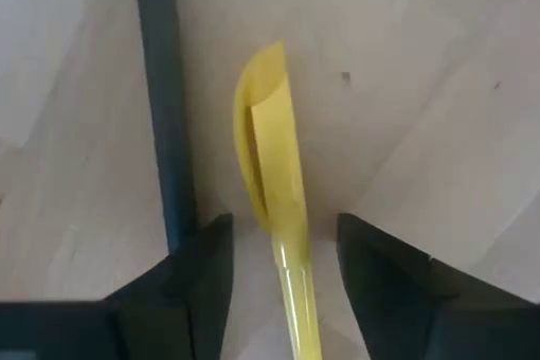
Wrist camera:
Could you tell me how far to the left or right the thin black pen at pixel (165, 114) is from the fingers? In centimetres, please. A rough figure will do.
left: 3 centimetres
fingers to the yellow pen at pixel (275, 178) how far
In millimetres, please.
24 millimetres
